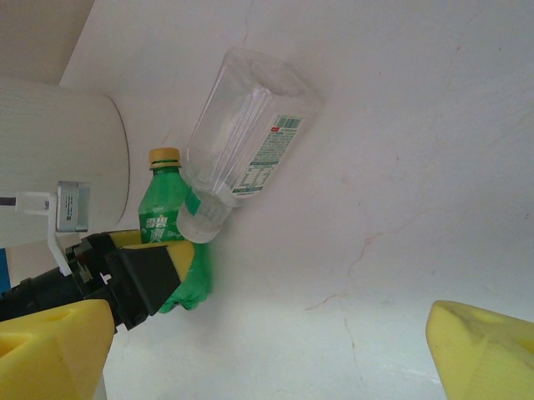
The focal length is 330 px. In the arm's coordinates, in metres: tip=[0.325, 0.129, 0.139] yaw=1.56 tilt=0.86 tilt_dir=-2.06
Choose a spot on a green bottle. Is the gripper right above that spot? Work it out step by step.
Green bottle: pixel (158, 212)
Where the gripper would land: (433, 243)
Gap right in the picture ≈ -0.224 m
Gap up in the picture ≈ -0.002 m
Picture right, in the arm's axes = (cos(yaw), sin(yaw)) = (cos(1.56), sin(1.56)) = (0.011, 1.000)
Picture up, in the arm's axes = (-sin(yaw), cos(yaw)) = (-1.000, 0.011)
Move = gap right × picture right + gap up × picture up = -0.224 × (0.011, 1.000) + (-0.002) × (-1.000, 0.011) = (0.000, -0.224) m
Goal = tip + move = (0.325, 0.129) + (0.000, -0.224) = (0.325, -0.095) m
Length of the move = √(0.000² + (-0.224)²) = 0.224 m
Lined up (within 0.02 m)? 0.224 ≥ 0.02, so no
